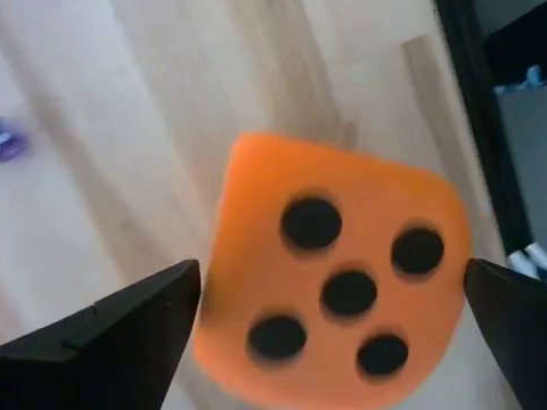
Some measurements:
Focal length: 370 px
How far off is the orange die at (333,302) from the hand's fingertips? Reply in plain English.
Looks like 0.4 in.
